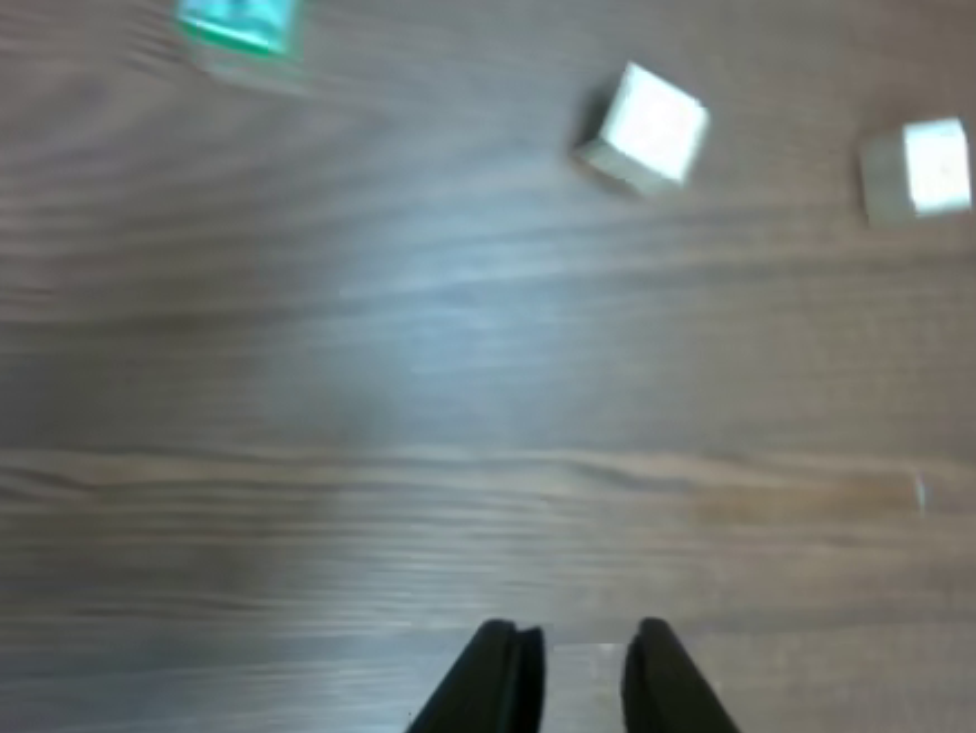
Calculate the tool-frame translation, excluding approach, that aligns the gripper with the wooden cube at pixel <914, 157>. right: 147 millimetres, up: 33 millimetres
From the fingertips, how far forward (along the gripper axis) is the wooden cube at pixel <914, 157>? 238 millimetres
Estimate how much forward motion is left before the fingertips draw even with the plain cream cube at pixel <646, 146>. 202 millimetres
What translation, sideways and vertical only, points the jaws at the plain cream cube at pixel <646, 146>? right: 33 millimetres, up: 41 millimetres
